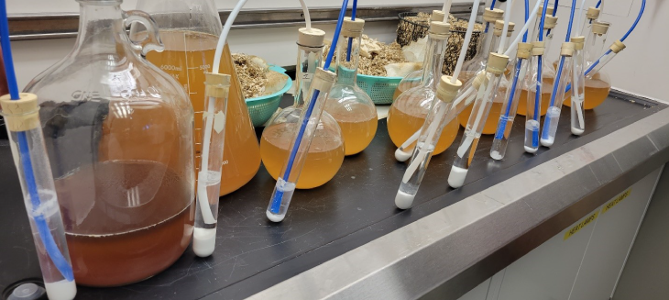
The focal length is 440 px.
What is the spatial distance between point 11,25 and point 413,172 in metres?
0.77

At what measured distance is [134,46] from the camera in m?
0.47

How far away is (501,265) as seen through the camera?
65 centimetres

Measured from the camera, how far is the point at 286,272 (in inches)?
19.7

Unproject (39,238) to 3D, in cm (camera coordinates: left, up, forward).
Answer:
(26, -8, 38)

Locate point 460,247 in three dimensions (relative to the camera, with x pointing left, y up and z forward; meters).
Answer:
(-0.17, -0.13, 0.60)

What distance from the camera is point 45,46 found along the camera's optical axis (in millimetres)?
871

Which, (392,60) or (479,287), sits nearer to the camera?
(479,287)

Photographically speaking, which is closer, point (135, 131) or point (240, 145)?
point (135, 131)

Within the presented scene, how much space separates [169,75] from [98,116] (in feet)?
0.29

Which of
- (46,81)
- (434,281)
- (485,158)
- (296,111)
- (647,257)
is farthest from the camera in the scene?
(647,257)

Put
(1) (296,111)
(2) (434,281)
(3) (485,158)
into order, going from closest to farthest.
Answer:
(2) (434,281)
(1) (296,111)
(3) (485,158)

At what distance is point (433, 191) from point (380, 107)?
1.20 ft

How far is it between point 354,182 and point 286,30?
2.20 feet

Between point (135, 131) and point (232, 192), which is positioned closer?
point (135, 131)

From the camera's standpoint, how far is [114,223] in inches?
16.8

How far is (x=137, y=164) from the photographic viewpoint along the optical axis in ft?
1.51

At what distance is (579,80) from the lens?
35.2 inches

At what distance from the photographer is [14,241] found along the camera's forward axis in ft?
1.64

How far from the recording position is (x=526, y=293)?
856mm

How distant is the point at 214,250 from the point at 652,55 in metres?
1.54

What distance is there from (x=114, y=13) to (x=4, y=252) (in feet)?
0.97

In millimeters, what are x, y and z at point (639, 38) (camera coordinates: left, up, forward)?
(-1006, 369, 1444)
